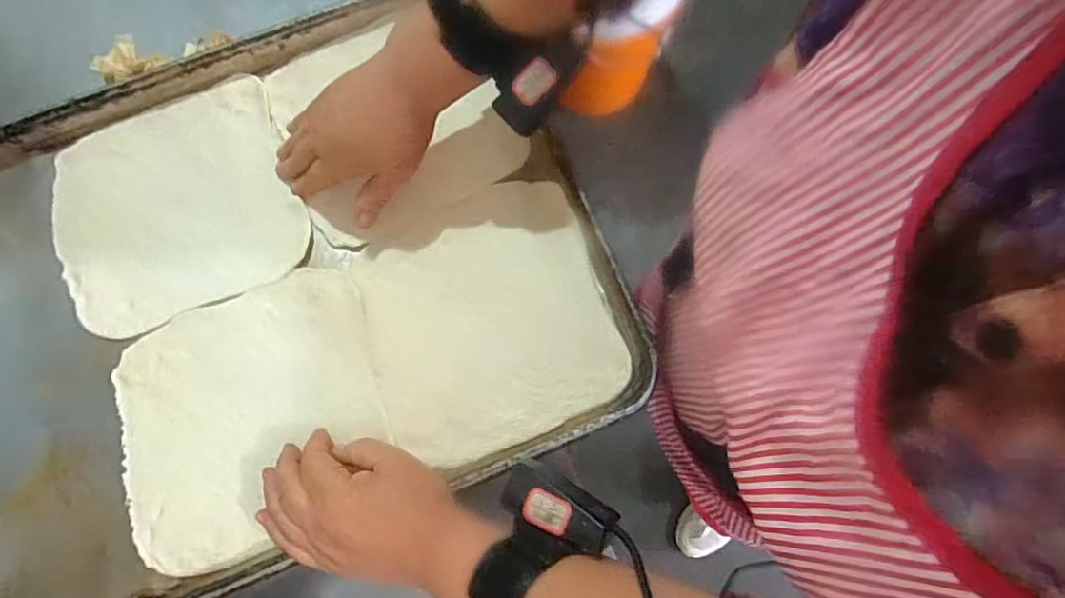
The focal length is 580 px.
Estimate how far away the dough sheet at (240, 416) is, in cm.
43.5
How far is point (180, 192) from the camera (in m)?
0.469
